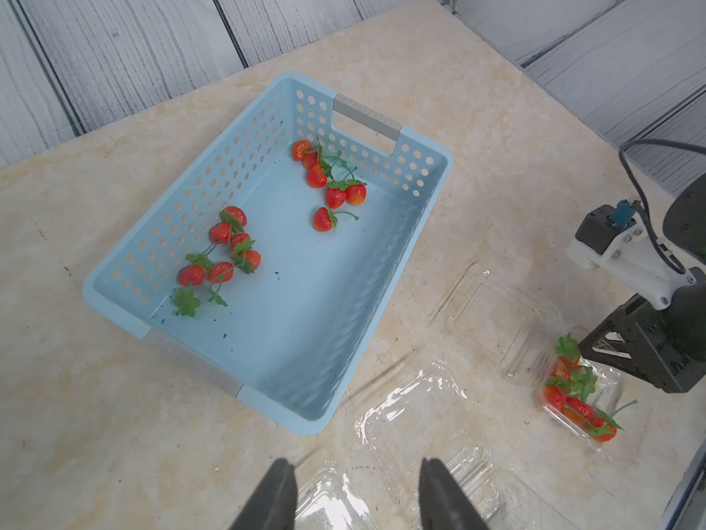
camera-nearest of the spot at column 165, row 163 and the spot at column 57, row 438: The spot at column 57, row 438
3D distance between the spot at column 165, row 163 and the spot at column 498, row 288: 41.8 cm
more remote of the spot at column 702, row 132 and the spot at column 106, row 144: The spot at column 702, row 132
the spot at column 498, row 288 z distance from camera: 37.9 cm
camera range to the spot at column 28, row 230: 32.9 cm
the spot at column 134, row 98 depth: 41.7 cm
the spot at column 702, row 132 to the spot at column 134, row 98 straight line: 80.0 cm
